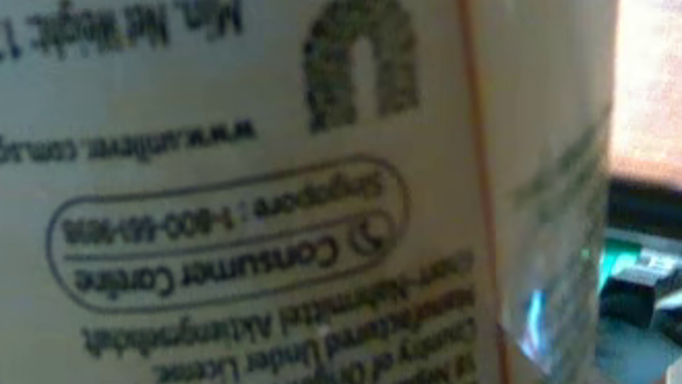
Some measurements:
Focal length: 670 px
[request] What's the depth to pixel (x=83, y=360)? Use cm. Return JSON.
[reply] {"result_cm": 5.2}
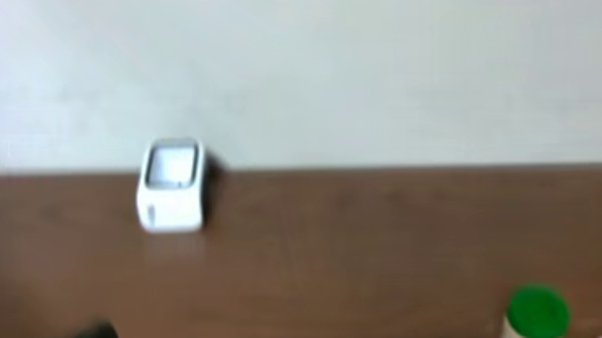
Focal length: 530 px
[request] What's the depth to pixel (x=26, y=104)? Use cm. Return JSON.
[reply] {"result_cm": 86.4}
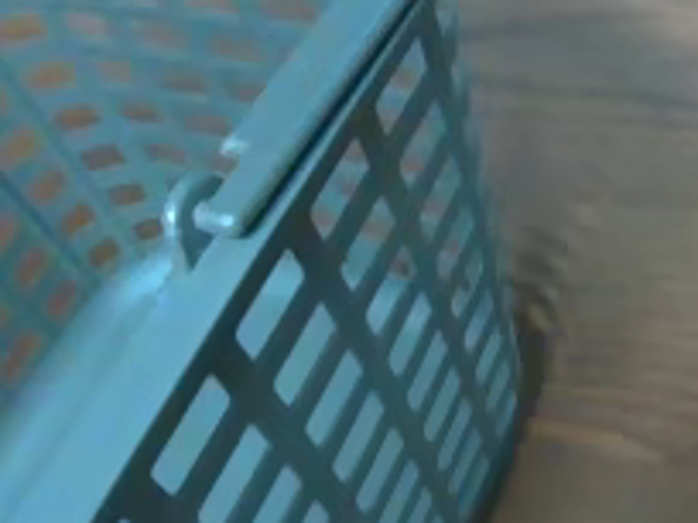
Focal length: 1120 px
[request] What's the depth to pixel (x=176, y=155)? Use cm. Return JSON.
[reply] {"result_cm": 53.9}
